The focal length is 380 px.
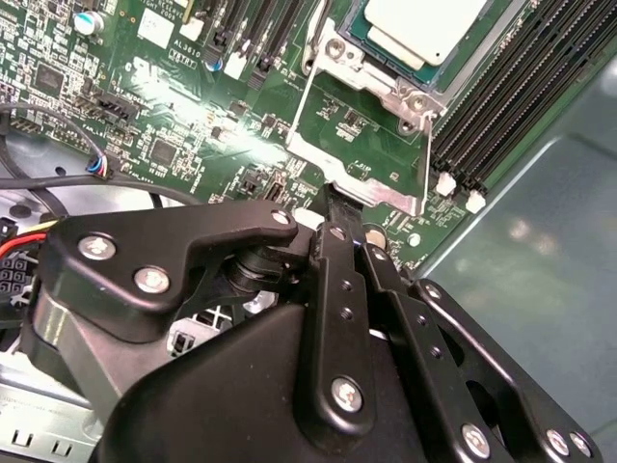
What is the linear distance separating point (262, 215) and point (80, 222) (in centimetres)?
5.0

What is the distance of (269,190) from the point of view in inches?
7.60

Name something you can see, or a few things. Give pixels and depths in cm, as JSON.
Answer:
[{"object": "cpu cover", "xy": [371, 191], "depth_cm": 17.1}]

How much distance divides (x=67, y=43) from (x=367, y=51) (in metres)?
0.134

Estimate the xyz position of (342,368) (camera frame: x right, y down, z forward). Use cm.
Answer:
(0.6, 2.5, 6.9)

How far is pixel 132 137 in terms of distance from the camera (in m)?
0.191

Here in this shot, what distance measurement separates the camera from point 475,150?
0.194 m

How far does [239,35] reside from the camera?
163 millimetres

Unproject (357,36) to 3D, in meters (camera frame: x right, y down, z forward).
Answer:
(0.022, -0.084, 0.164)

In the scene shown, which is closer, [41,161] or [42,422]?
[42,422]

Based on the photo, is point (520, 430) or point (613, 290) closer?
point (520, 430)

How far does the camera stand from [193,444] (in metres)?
0.052

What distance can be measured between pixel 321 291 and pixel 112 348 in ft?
0.146

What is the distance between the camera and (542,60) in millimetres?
174

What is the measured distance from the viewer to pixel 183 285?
0.244ft

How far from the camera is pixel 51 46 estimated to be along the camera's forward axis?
0.168 metres

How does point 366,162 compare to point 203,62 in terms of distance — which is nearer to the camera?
point 203,62

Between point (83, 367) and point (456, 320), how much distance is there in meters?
0.093
